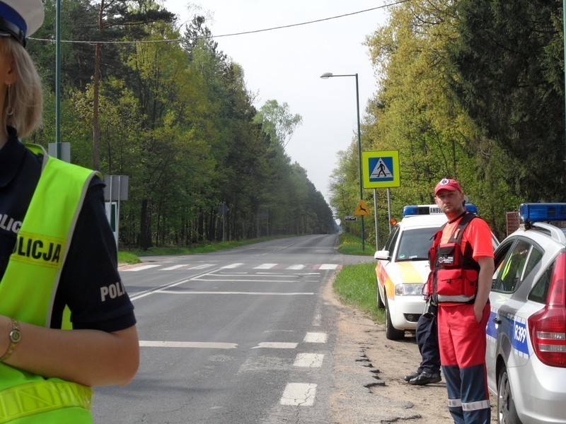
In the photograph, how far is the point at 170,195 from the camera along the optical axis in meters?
49.5

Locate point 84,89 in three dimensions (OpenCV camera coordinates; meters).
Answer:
(-12.74, -7.88, 48.59)

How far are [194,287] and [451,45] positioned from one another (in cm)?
1222

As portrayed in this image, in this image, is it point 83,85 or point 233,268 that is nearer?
point 233,268

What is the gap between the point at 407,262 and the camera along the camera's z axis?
36.2 feet

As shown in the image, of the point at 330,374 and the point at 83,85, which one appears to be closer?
the point at 330,374

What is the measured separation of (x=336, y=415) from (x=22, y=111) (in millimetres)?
5239

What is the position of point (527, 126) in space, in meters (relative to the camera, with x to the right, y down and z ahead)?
(7.61, -2.68, 23.58)

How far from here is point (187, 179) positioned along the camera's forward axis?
48812 millimetres

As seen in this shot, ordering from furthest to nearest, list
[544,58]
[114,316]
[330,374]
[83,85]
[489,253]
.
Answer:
[83,85] → [544,58] → [330,374] → [489,253] → [114,316]

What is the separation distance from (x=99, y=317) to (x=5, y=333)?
21 centimetres

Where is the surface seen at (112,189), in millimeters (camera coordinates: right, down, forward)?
(-6167, -830, 27328)

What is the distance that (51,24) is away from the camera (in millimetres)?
48938

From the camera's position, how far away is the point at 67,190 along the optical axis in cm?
146

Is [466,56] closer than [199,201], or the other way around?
[466,56]

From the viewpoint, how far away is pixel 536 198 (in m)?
24.0

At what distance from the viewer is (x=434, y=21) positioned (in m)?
31.1

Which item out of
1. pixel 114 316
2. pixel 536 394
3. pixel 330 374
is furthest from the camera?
pixel 330 374

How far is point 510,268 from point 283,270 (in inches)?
855

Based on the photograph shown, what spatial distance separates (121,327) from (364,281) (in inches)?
684

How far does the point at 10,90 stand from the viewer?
1516mm

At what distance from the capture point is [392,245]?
11938mm

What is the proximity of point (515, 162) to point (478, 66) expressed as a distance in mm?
3337
